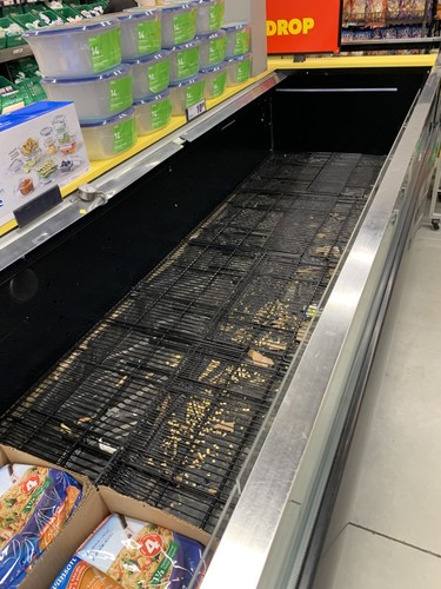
### Distance of the stack of plastic containers at (89, 80) from camera < 130 centimeters?
no

### What's the camera depth reading for the plastic food storage container at (77, 48) (cm)? Digits only.
180

### Relative to the camera, is the blue container lid at (72, 27) farther off than the cardboard box flap at (149, 515)?
yes

### The spot at pixel (309, 249) or the spot at pixel (233, 364), farther from camera?
spot at pixel (309, 249)

### How far off is the price tag label at (38, 206) from whoever took this picture (cm)? Digits only.
166

### Give the depth of the spot at pixel (149, 306) relative to the camera. Use cm. Digits only.
212

### Determine whether the spot at pixel (440, 381) is positioned at a distance of less than 510 centimeters from the camera.
yes

